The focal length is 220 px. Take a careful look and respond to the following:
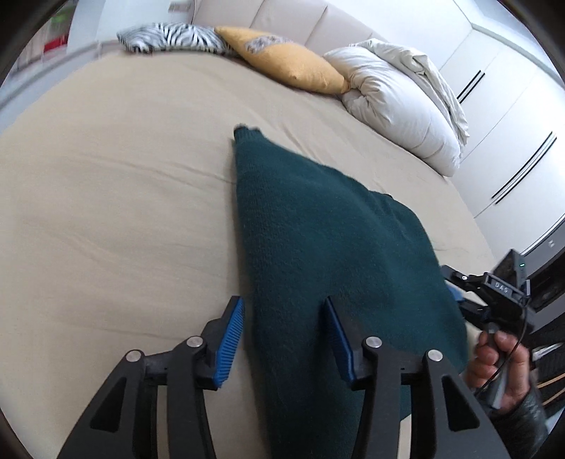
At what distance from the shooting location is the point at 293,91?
44.8 centimetres

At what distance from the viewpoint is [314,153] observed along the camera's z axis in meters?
0.293

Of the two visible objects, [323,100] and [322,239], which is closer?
[322,239]

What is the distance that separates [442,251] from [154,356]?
456mm

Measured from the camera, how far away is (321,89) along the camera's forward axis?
1.712 ft

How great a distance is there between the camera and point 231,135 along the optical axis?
23.1 centimetres

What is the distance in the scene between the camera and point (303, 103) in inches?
16.58

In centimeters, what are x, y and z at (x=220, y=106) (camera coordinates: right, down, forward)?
(-8.9, -19.9, 26.2)

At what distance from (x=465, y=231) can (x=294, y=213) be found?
745mm

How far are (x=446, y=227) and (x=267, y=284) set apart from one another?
52.9 cm

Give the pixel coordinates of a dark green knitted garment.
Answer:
(317, 247)

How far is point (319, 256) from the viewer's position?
14.6 centimetres

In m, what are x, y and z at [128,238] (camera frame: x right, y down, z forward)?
(-0.105, -0.004, 0.121)

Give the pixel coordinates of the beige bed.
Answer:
[105, 212]

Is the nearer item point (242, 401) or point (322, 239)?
point (242, 401)

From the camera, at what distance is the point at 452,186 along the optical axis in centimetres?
86.7

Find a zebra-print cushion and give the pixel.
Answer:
(168, 37)

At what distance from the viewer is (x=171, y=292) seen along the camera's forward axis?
0.119m

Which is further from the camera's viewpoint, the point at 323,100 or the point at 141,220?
the point at 323,100

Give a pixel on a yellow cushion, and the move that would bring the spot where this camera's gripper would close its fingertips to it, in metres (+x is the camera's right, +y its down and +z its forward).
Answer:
(283,63), offset (0.003, -0.482, 0.270)

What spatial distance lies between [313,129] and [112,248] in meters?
0.360
